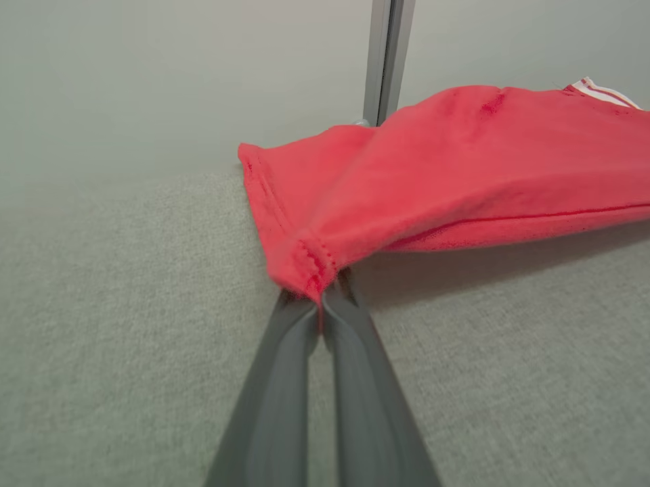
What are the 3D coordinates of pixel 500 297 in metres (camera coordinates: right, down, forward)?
(0.080, 0.025, 0.149)

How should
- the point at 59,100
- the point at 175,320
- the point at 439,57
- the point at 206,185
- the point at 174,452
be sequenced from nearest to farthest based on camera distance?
1. the point at 174,452
2. the point at 175,320
3. the point at 206,185
4. the point at 59,100
5. the point at 439,57

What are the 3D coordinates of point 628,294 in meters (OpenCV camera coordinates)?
(0.141, 0.024, 0.148)

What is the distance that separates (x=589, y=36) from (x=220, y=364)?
0.790 meters

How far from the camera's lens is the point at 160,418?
4.73 inches

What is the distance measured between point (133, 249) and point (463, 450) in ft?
0.610

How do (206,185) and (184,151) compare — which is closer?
(206,185)

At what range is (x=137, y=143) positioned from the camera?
492 mm

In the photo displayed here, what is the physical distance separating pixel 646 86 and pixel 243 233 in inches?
36.94

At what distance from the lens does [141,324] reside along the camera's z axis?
150mm

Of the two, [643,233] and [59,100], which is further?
[59,100]

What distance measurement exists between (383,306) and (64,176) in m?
0.566

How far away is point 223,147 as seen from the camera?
0.533m

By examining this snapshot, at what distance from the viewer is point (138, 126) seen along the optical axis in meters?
0.476

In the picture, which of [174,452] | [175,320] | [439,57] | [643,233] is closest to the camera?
[174,452]

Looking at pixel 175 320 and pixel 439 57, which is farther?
pixel 439 57

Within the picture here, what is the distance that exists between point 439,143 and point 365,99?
393 mm

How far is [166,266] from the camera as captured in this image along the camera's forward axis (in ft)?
0.577

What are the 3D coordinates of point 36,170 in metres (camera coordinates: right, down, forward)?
(-0.433, -0.110, 0.480)

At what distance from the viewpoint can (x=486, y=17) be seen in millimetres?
495

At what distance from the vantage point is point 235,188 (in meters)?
0.232

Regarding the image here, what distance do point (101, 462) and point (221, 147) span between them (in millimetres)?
489

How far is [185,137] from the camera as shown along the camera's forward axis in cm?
50.4
